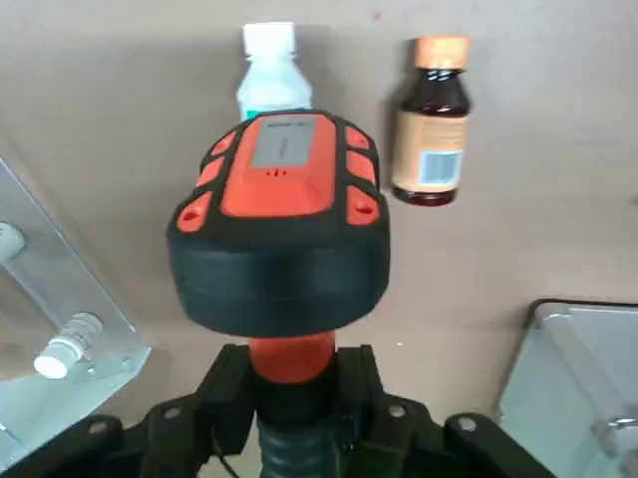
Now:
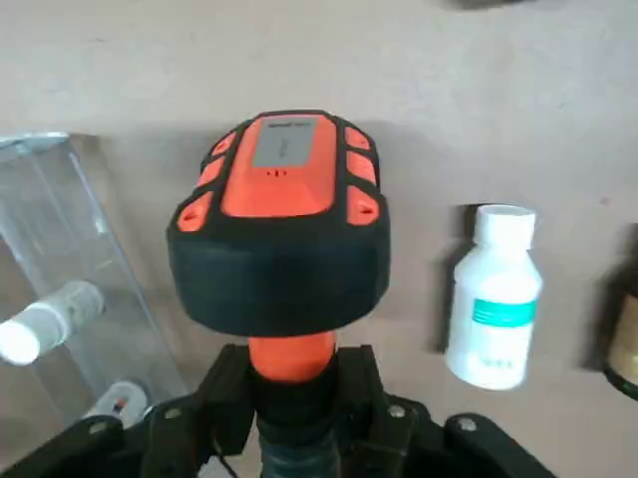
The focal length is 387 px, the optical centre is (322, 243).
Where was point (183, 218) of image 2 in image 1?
on the gripper
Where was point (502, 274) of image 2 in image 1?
[279, 82]
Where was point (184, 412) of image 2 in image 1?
on the gripper
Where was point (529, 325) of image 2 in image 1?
hidden
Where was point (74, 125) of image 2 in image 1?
out of view
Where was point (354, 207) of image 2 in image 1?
moved
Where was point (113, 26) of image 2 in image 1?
out of view
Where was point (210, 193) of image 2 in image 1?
on the gripper
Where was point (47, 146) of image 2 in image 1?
out of view
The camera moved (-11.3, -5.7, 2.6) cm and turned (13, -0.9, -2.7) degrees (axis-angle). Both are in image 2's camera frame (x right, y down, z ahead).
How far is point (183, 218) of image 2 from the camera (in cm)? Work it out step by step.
Same point in image 1: it moves with the camera, so can't triangulate
Depth by eye ≈ 9.3 cm
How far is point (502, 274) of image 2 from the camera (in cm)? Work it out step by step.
Same point in image 1: (279, 82)
Lens distortion: small
With the camera's turn undone = (279, 82) rotated by (-13, 0.9, 2.7) degrees = (293, 176)
Disparity in x = 293 − 502 = -209 px
Pixels from centre = 293 − 322 = -29 px
Depth = (focal length × move right − pixels from centre × move ahead) / disparity = (387 × (-11.3) − (-29) × 2.6) / (-209) = (-4373.1 − (-75.4)) / (-209) = -4297.7 / (-209) = 20.6 cm
